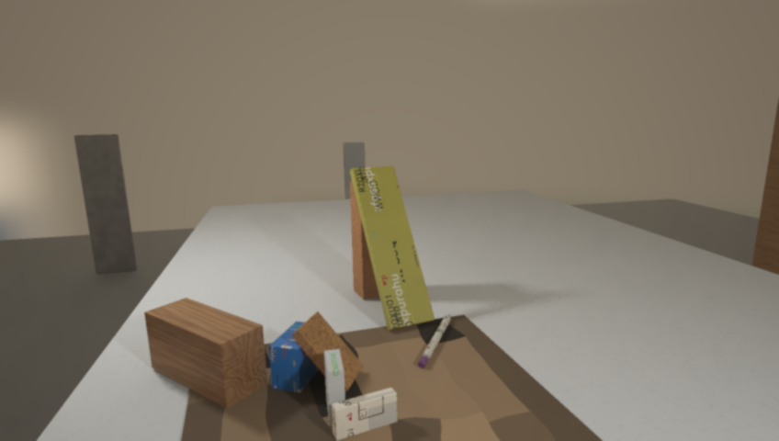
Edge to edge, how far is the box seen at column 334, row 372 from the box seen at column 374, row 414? 6 mm
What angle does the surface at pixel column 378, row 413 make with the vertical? 0°
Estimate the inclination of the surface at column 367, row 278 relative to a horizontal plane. 90°
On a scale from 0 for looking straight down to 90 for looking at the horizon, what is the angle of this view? 77°
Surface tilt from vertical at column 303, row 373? 0°
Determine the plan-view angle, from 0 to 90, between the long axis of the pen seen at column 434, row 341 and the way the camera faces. 20°
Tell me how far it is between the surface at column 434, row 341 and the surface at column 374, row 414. 156 mm
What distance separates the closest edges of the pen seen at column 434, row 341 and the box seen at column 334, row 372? 93 mm
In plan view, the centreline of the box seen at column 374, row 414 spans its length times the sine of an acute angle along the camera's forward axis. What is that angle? 25°
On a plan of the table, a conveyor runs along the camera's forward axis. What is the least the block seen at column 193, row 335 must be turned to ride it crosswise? 35°
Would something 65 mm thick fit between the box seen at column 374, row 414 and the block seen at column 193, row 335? yes
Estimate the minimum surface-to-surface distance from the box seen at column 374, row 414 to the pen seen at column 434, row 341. 85 mm
